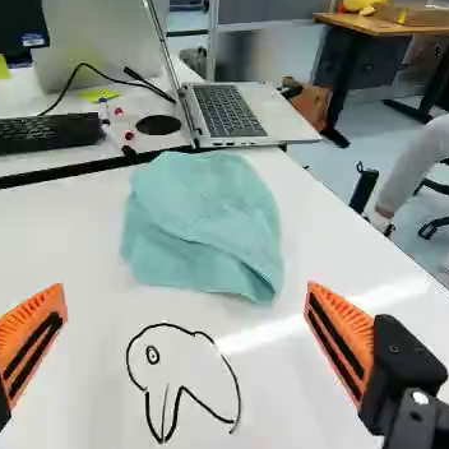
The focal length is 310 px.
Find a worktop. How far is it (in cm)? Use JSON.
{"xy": [44, 242], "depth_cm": 37.4}
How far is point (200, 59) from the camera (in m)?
2.436
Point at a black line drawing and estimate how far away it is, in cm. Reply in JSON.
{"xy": [181, 390], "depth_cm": 24.8}
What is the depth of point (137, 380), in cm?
25.4
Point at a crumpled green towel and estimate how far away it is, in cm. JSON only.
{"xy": [202, 226], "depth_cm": 34.7}
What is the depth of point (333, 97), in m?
2.091
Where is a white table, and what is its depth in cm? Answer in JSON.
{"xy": [18, 237], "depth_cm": 38.0}
